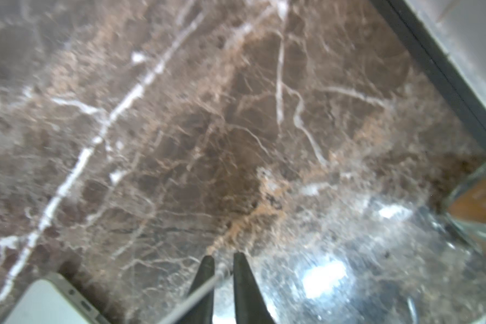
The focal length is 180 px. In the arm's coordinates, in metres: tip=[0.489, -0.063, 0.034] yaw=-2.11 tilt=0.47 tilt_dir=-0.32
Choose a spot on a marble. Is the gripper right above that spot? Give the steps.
Marble: pixel (174, 130)
Where the gripper would land: (228, 247)
Offset right in the picture ≈ -0.034 m
Offset up in the picture ≈ 0.067 m
Picture right, in the arm's axes = (cos(yaw), sin(yaw)) = (cos(-2.11), sin(-2.11)) = (-0.513, -0.858)
Picture up, in the arm's axes = (-sin(yaw), cos(yaw)) = (0.858, -0.513)
Move = offset right × picture right + offset up × picture up = -0.034 × (-0.513, -0.858) + 0.067 × (0.858, -0.513) = (0.075, -0.005) m
Goal = tip + move = (0.489, -0.063) + (0.075, -0.005) = (0.564, -0.068) m
Length of the move = √(0.075² + (-0.005)²) = 0.075 m
Lined up (within 0.02 m)? 0.075 ≥ 0.02, so no
